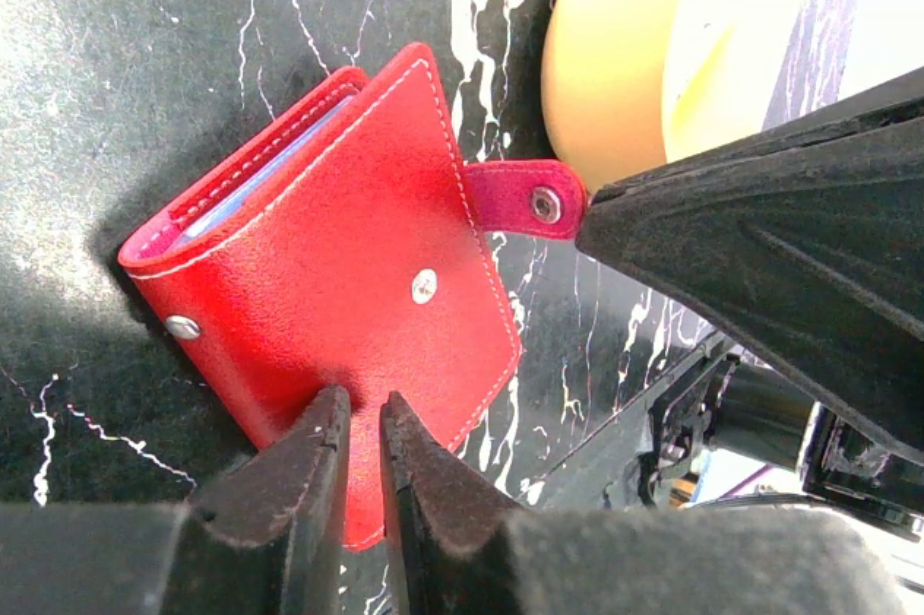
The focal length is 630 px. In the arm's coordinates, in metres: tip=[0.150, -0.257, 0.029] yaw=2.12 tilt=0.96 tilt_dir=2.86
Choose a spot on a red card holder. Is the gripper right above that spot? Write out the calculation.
Red card holder: pixel (336, 291)
Going straight down, the gripper lands at: (353, 400)
Error right in the image ~ -0.007 m
Error up in the image ~ 0.029 m
Image right, in the arm's axes = (cos(yaw), sin(yaw)) = (cos(2.12), sin(2.12)) = (-0.522, 0.853)
Image up, in the arm's axes = (-sin(yaw), cos(yaw)) = (-0.853, -0.522)
Move = error right * image right + error up * image up = -0.007 * (-0.522, 0.853) + 0.029 * (-0.853, -0.522) = (-0.021, -0.021) m
Goal = tip + move = (0.150, -0.257) + (-0.021, -0.021) = (0.129, -0.278) m
Distance to move = sqrt((-0.021)**2 + (-0.021)**2) = 0.030 m
Lined up (within 0.02 m)? 0.030 >= 0.02, so no
